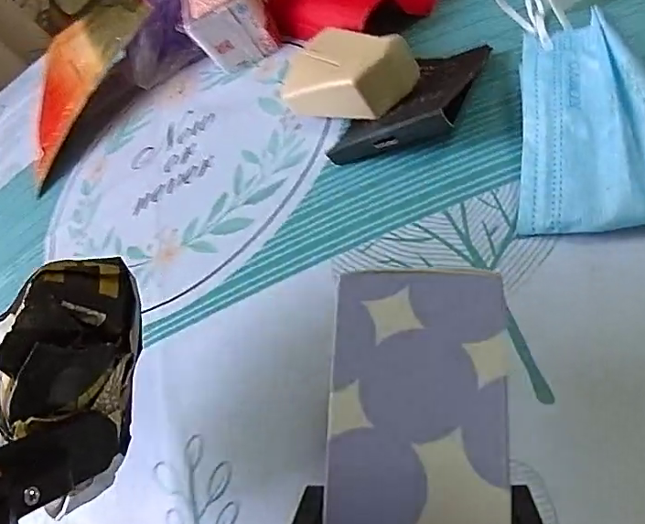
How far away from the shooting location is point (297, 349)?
19.9 cm

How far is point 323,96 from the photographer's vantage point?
0.236m

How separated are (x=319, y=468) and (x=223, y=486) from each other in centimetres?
3.8

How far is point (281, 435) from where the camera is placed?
0.184m

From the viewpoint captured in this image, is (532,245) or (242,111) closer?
(532,245)

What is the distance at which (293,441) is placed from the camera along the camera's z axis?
0.181 metres

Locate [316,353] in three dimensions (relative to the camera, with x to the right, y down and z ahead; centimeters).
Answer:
(-0.2, 3.2, 19.4)

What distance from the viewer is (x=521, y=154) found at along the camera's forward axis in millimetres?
203

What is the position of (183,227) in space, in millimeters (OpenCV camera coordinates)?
(-66, -18, 262)

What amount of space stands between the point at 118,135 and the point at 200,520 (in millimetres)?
253

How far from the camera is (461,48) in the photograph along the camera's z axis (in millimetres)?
249

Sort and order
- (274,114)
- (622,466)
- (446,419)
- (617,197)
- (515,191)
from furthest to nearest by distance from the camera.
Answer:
(274,114) → (515,191) → (617,197) → (622,466) → (446,419)

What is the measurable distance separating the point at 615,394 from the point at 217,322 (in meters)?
0.150

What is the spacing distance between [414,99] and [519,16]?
0.068m

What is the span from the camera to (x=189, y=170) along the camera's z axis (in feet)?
0.932

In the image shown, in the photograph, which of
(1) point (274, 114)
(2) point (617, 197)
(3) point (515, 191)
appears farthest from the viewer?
(1) point (274, 114)

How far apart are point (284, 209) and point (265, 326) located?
0.178ft

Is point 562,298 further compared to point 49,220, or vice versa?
point 49,220

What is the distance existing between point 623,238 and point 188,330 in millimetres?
170

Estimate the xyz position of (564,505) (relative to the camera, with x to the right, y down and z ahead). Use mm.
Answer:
(66, 66, 134)

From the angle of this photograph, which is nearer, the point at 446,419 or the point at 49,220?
the point at 446,419

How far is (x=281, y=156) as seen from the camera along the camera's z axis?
25.7 cm

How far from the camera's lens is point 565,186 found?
174 millimetres
